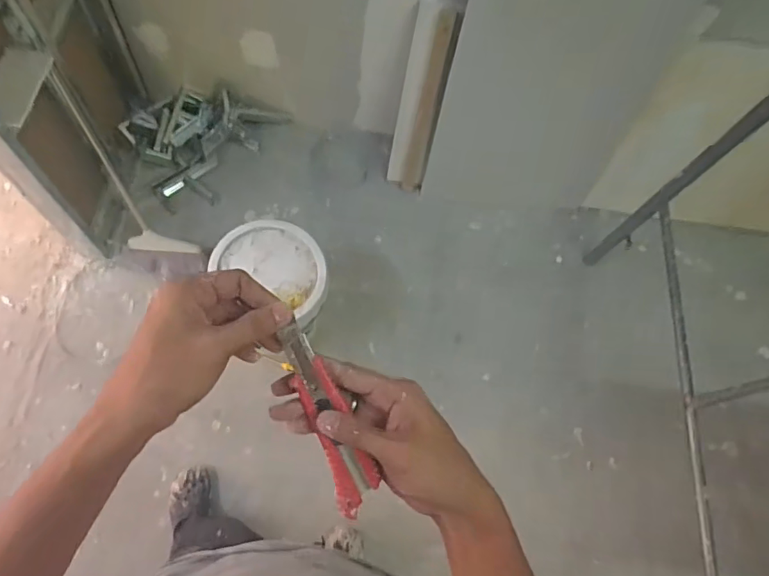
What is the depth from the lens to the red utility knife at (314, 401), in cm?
39.6
